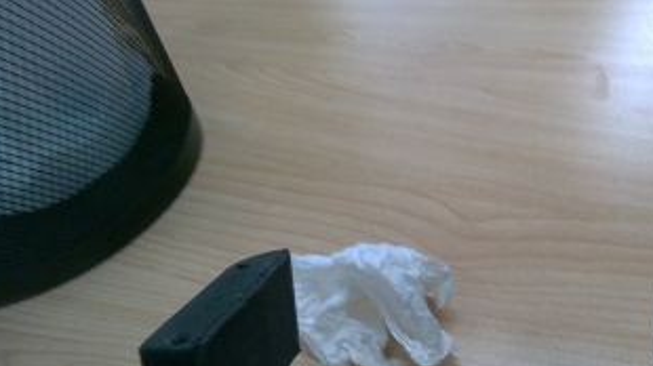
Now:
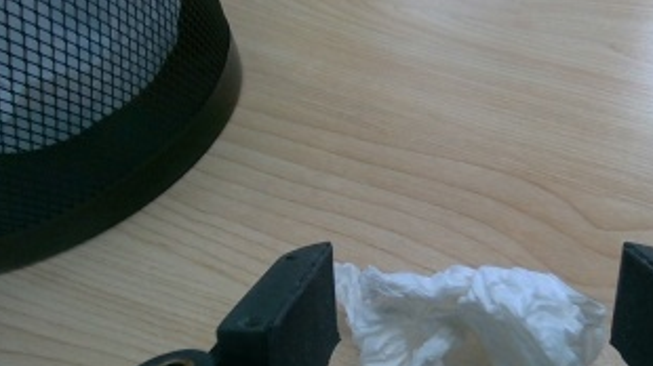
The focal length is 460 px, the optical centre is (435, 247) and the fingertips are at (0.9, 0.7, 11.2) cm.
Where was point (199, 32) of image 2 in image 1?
[165, 108]
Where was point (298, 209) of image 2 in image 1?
[249, 231]
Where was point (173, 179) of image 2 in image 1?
[151, 220]
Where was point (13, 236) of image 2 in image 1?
[34, 270]
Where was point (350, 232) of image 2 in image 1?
[288, 242]
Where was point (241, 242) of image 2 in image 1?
[208, 259]
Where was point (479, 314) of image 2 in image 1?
[357, 272]
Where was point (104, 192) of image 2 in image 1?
[100, 233]
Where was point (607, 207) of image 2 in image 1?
[473, 206]
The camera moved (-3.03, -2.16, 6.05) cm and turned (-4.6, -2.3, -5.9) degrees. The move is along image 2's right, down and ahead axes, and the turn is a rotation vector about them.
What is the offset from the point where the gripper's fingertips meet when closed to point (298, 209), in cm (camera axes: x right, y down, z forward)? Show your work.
Match in image 1: (249, 231)
Lens distortion: small
With the camera's turn undone = (249, 231) rotated by (4.6, 2.3, 5.9) degrees = (273, 176)
Disparity in y = 176 − 209 = -33 px
Pixels from centre = 176 − 247 = -71 px
Depth = (focal length × move down − pixels from centre × move ahead) / disparity = (460 × (-2.16) − (-71) × 6.05) / (-33) = (-993.6 − (-429.55)) / (-33) = -564.05 / (-33) = 17.1 cm
Right of the camera = (x − centre x) × depth / focal length = (298 − 435) × 17.1 / 460 = -5.1 cm
Down from the camera = (y − centre y) × depth / focal length = (209 − 247) × 17.1 / 460 = -1.4 cm
From the fingertips = (right, down, depth) − fingertips = (-5.1, -1.4, 17.1) − (0.9, 0.7, 11.2) = (-6.0, -2.1, 5.9) cm
Would closing now pinch that exact spot? no
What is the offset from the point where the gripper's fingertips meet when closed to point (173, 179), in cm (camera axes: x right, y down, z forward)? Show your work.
Match in image 1: (151, 220)
Lens distortion: small
With the camera's turn undone = (151, 220) rotated by (4.6, 2.3, 5.9) degrees = (179, 156)
Disparity in y = 156 − 179 = -23 px
Pixels from centre = 156 − 247 = -91 px
Depth = (focal length × move down − pixels from centre × move ahead) / disparity = (460 × (-2.16) − (-91) × 6.05) / (-23) = (-993.6 − (-550.55)) / (-23) = -443.05 / (-23) = 19.3 cm
Right of the camera = (x − centre x) × depth / focal length = (173 − 435) × 19.3 / 460 = -11.0 cm
Down from the camera = (y − centre y) × depth / focal length = (179 − 247) × 19.3 / 460 = -2.9 cm
From the fingertips = (right, down, depth) − fingertips = (-11.0, -2.9, 19.3) − (0.9, 0.7, 11.2) = (-11.9, -3.6, 8.1) cm
Would closing now pinch that exact spot? no
